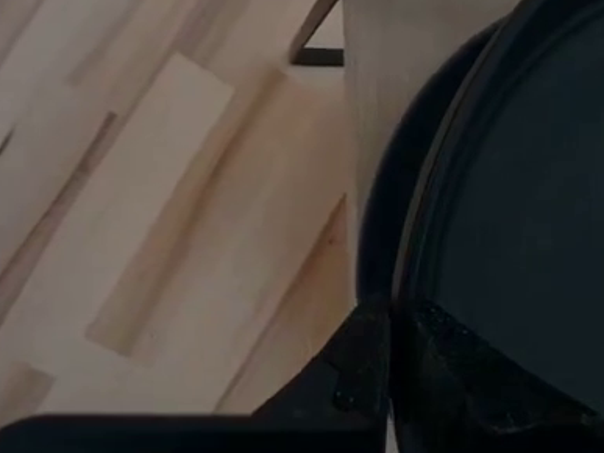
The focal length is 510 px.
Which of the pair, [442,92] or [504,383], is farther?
[442,92]

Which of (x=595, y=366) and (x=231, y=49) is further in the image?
(x=231, y=49)

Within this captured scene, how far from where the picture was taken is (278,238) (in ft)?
1.101

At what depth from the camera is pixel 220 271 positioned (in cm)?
33.2

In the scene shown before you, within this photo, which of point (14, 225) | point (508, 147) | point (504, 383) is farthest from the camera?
point (14, 225)

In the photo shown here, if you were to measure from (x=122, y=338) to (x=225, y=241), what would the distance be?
0.285 feet

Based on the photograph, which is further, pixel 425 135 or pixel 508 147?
pixel 425 135

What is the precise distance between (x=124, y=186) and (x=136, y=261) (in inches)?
1.82

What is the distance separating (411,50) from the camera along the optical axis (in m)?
0.187

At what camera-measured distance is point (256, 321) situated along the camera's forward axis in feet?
1.109

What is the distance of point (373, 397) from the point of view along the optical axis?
0.206 feet

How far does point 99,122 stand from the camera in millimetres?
313

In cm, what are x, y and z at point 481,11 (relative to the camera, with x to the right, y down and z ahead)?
(7.0, -8.3, 19.1)

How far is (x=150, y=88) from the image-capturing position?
0.316 meters

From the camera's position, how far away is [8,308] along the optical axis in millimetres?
314

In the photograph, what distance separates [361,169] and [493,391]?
132mm

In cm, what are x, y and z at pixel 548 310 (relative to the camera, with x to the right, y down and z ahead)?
(6.8, 2.3, 13.3)

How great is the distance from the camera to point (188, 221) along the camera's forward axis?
326mm

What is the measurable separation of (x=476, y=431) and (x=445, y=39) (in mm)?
166

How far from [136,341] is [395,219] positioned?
0.752 feet

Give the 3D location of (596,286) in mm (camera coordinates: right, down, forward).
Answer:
(84, 17, 135)

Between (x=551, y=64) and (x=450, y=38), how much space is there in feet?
0.237

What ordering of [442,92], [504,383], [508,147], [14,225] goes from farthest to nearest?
[14,225]
[442,92]
[508,147]
[504,383]
